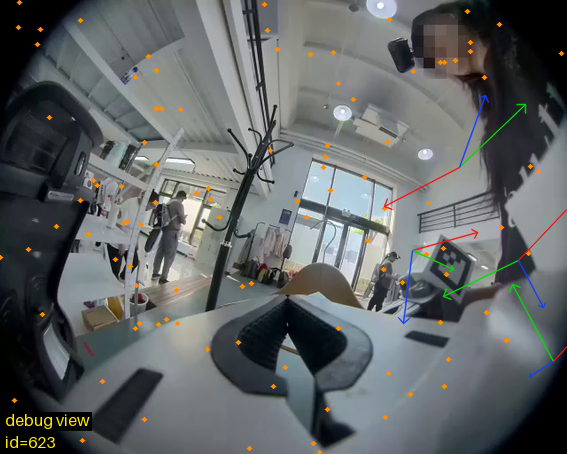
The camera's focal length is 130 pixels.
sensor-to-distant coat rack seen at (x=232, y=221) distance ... 0.6 m
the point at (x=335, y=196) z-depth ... 4.4 m
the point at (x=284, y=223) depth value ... 4.0 m
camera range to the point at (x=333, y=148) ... 4.1 m
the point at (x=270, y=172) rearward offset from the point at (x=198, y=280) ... 1.1 m
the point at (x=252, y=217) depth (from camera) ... 4.0 m
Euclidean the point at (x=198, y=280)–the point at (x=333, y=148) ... 5.4 m
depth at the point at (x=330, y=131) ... 4.0 m
